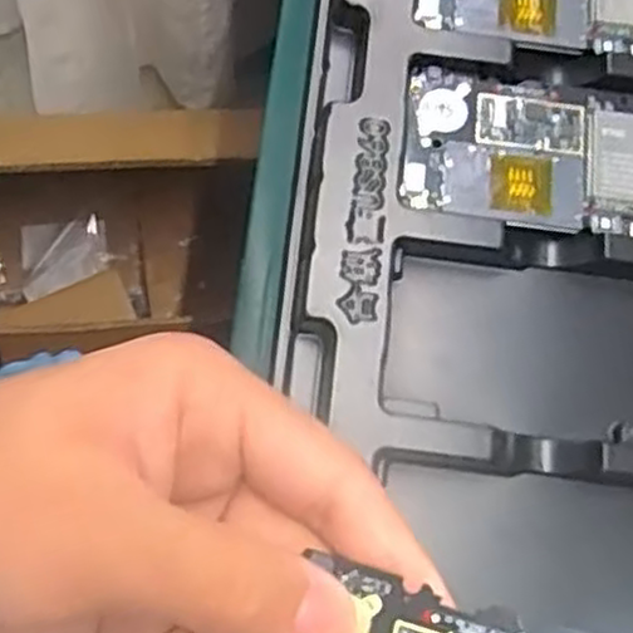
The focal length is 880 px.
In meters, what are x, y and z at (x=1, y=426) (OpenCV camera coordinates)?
(-0.071, 0.025, 0.194)

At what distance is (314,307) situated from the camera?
0.333m

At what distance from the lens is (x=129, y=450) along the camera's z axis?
197mm

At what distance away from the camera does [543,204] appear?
0.361 metres

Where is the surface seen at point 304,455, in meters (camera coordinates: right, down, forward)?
(-0.003, 0.033, 0.208)

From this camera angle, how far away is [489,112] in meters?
0.374

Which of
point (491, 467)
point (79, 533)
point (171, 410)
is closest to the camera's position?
point (79, 533)

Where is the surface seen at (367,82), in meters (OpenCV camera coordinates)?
(0.021, -0.097, 0.367)

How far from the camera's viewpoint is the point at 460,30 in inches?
15.06

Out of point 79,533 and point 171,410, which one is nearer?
point 79,533

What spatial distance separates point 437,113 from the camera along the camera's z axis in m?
0.368

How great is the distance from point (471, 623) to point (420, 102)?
0.232 metres

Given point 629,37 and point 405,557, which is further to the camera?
point 629,37

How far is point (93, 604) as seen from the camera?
7.01 inches

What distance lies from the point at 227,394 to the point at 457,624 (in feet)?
0.242

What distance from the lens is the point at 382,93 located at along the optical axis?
0.365 meters

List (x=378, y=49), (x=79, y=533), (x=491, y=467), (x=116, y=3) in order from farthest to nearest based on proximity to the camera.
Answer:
(x=116, y=3), (x=378, y=49), (x=491, y=467), (x=79, y=533)

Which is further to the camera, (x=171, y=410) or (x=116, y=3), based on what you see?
(x=116, y=3)

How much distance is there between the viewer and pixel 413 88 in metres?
0.369

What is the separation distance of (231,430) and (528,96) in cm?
23.7

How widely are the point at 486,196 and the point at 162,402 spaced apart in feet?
0.656

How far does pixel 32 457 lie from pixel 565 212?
0.249 m

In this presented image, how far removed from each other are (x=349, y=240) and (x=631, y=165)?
124 mm
